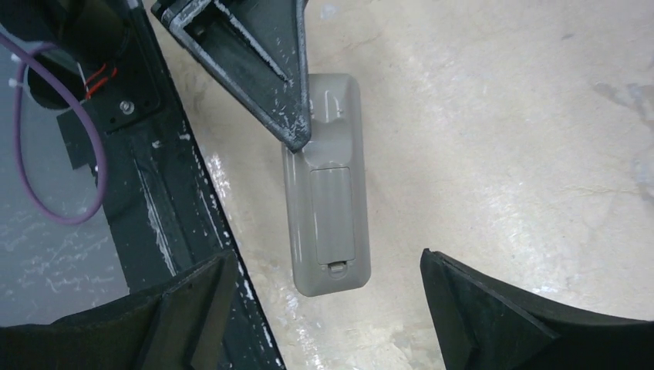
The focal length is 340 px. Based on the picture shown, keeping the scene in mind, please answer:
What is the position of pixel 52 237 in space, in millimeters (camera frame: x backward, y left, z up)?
(-338, 288, -48)

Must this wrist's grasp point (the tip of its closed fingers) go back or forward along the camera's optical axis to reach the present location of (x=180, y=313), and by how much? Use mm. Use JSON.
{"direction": "back", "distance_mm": 58}

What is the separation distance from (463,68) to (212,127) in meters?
0.256

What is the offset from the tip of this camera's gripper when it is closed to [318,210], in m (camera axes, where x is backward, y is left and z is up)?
(-0.043, 0.006, 0.014)

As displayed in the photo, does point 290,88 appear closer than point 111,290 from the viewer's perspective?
Yes

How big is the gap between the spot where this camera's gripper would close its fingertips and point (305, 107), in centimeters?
7.6

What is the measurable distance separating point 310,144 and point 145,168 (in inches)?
9.25

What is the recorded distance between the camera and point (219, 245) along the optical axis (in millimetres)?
322

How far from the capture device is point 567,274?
0.285m

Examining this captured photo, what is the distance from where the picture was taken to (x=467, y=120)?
0.313 meters

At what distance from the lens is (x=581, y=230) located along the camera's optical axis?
288mm

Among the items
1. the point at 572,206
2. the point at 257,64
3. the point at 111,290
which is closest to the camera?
the point at 257,64

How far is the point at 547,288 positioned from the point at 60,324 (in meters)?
0.329

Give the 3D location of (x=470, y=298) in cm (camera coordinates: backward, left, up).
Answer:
(-9.6, -3.9, -3.1)

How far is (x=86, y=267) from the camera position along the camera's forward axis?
1.081 ft

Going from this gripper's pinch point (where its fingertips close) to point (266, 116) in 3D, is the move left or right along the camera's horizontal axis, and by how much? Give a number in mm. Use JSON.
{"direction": "left", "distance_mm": 33}

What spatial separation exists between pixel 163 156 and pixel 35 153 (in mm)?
146

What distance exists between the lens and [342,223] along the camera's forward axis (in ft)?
0.638

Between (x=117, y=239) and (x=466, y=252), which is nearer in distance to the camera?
(x=466, y=252)

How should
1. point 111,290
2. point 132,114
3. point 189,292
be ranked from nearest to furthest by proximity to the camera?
point 189,292 < point 111,290 < point 132,114

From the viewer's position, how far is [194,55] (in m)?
0.157

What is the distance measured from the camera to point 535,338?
65 mm

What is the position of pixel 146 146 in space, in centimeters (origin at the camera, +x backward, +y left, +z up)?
(-34.4, 19.3, 4.5)

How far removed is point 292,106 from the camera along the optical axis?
175 mm

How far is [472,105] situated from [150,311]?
31.4 centimetres

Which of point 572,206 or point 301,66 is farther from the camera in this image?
point 572,206

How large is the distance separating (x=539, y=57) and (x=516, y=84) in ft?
0.114
